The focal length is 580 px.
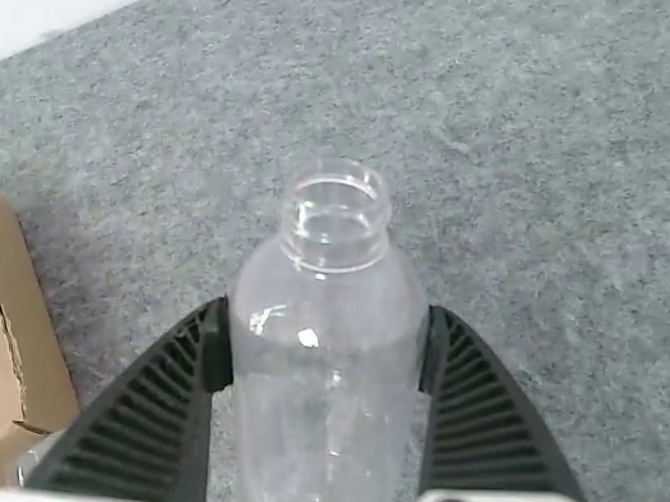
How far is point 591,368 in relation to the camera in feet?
0.785

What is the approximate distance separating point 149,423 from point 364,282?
0.179 ft

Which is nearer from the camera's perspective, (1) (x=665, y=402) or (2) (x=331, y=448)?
(2) (x=331, y=448)

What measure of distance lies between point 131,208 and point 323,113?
12.0 cm

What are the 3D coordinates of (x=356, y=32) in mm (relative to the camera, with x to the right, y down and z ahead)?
(13, -131, 342)

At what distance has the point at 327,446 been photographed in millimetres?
144

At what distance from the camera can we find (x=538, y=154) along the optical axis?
284mm

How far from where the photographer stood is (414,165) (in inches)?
11.64

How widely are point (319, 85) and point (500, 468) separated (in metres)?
0.277

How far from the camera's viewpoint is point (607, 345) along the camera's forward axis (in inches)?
9.50

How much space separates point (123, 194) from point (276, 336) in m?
0.233

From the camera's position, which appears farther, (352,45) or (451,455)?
(352,45)

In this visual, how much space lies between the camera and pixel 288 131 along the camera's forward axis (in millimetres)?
322

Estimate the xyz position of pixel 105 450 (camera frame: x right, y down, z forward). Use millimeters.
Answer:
(-35, 30, 89)

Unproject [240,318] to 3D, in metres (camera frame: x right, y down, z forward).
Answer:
(-0.021, 0.015, 0.129)

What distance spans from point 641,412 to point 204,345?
7.34 inches

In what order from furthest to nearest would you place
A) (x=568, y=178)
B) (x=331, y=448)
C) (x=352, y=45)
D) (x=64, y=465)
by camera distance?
(x=352, y=45) > (x=568, y=178) > (x=331, y=448) > (x=64, y=465)

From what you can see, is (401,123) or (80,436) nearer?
(80,436)

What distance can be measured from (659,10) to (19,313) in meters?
0.354

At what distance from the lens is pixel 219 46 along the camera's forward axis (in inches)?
14.23

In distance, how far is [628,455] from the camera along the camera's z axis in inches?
8.81

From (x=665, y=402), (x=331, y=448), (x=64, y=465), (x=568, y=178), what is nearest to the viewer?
(x=64, y=465)

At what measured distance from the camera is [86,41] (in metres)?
0.390
